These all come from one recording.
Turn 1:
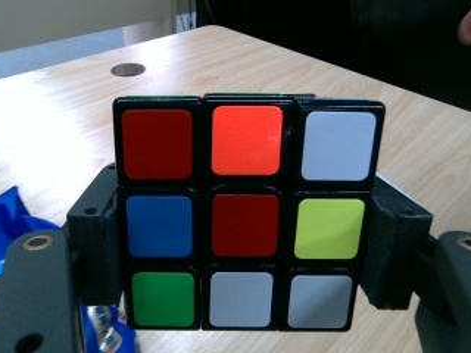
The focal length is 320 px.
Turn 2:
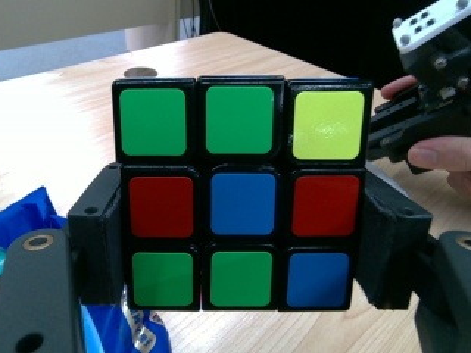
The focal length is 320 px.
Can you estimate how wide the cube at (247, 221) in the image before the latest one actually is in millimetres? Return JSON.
{"result_mm": 59}

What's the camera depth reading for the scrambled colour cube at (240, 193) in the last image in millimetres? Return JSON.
{"result_mm": 76}

